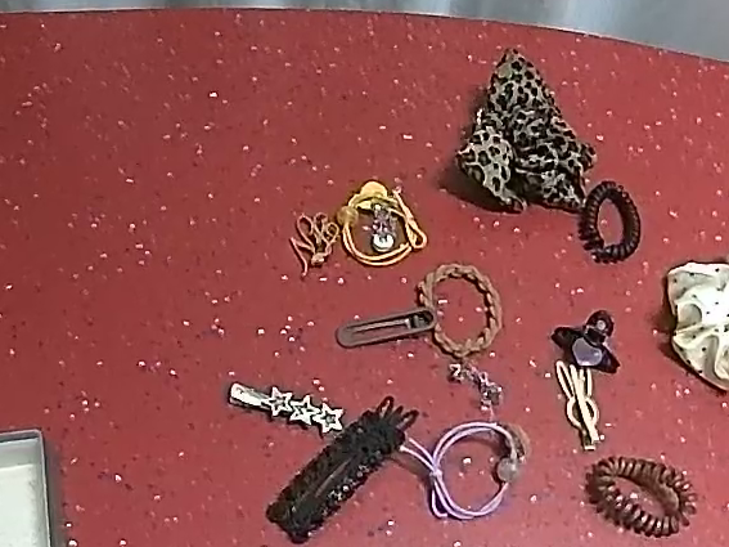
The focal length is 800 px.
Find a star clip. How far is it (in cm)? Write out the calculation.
Location: (288, 406)
Opposite edges: (229, 386), (345, 424)
Span in pixels = √((345 - 229)² + (424 - 386)²) = 122 px
True span ≈ 6.7 cm
Distance from the camera = focal length × true span / span in pixels = 800 × 6.7 / 122 = 43.9 cm
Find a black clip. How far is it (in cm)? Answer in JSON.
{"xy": [337, 480], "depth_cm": 40.9}
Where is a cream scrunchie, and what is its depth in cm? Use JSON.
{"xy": [725, 332], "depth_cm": 42.1}
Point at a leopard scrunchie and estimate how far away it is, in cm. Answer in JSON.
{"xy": [523, 139], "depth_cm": 48.4}
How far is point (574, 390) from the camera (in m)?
0.439
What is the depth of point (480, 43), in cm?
58.0
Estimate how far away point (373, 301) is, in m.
0.471
